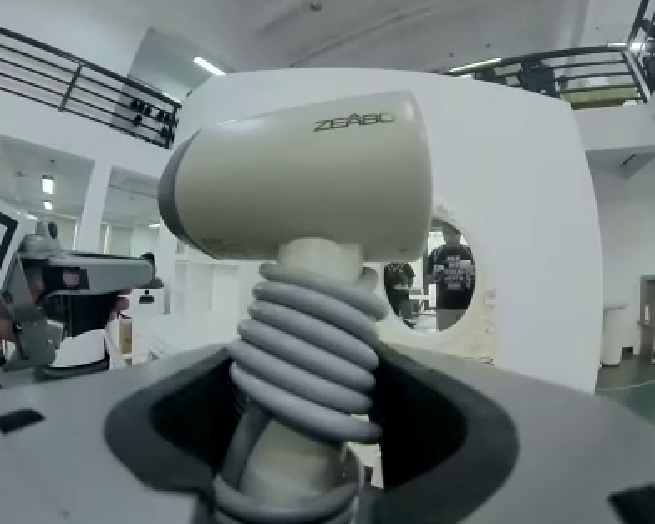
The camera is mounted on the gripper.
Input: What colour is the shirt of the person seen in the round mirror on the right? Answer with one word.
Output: Black
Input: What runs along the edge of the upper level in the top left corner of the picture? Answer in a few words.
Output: a metal railing
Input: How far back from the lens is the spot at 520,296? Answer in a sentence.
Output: The spot at 520,296 appears at a camera distance of 0.96 metres.
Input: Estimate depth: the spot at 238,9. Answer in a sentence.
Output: The spot at 238,9 appears at a camera distance of 3.01 metres.
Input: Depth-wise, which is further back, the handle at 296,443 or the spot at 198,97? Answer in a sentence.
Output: Measured from the camera, the farther of the handle at 296,443 and the spot at 198,97 is the spot at 198,97.
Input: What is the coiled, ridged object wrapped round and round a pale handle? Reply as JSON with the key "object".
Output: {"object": "power cord"}
